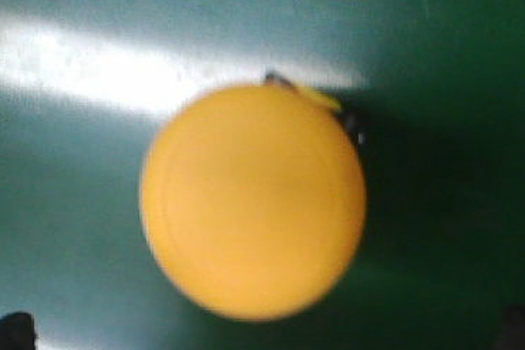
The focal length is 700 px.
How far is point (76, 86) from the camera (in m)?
0.194
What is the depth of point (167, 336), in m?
0.196
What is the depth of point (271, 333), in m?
0.193
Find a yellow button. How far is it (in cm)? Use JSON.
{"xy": [252, 182], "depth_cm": 11.9}
